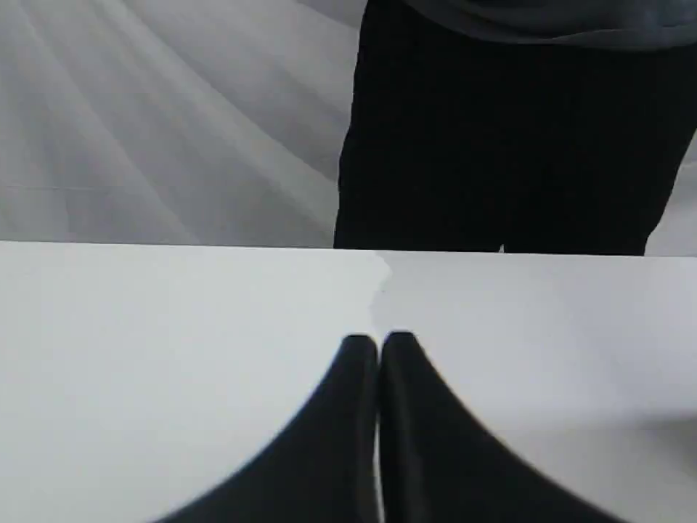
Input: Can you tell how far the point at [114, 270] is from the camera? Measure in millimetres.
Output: 670
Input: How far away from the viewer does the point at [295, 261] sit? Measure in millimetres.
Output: 689
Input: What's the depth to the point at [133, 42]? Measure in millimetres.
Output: 1118
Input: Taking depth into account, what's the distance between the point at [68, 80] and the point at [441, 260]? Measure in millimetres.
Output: 798
